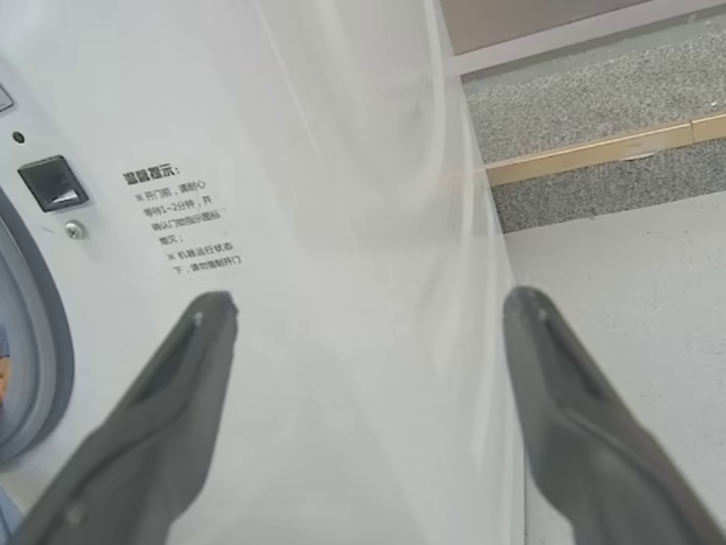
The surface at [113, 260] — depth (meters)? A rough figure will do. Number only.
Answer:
0.30
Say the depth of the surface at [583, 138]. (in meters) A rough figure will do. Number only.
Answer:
0.90
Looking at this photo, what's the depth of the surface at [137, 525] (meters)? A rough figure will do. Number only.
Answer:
0.07
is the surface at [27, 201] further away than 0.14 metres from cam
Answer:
Yep.
